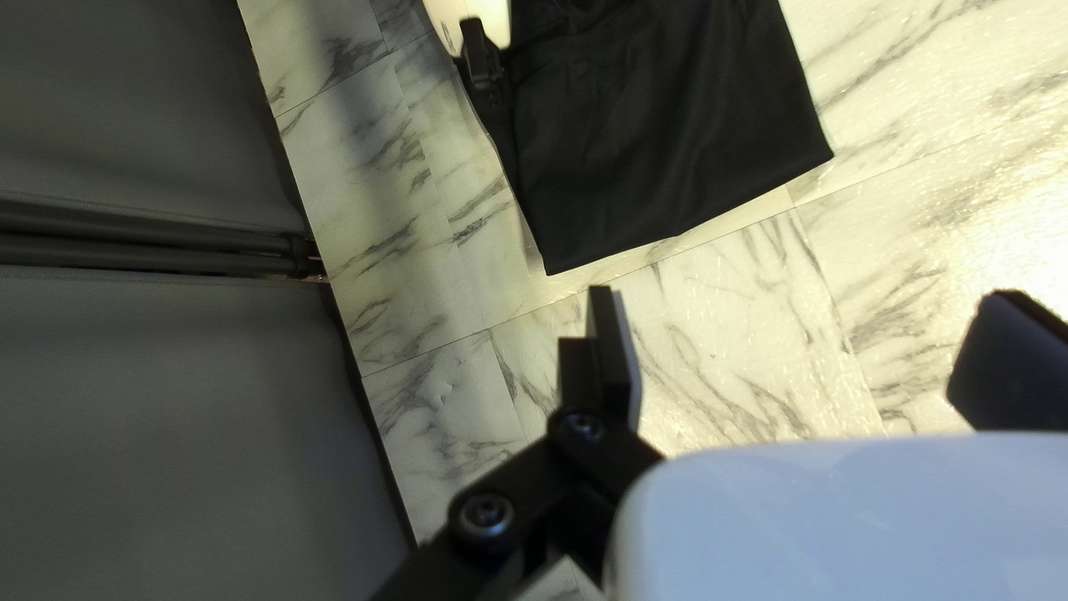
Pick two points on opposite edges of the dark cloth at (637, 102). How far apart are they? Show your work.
True size ≈ 27.5 cm
Opposite edges: (498, 152), (793, 47)
Apparent size = √((793 - 498)² + (152 - 47)²) = 313 px
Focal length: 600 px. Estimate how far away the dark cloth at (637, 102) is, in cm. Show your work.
Distance = focal length · true size / apparent size = 600 · 27.5 / 313 = 52.7 cm
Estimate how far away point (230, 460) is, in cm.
48.5
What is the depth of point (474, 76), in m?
0.432
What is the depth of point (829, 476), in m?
0.073
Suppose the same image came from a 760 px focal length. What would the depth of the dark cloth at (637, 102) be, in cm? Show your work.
Distance = focal length · true size / apparent size = 760 · 27.5 / 313 = 66.8 cm
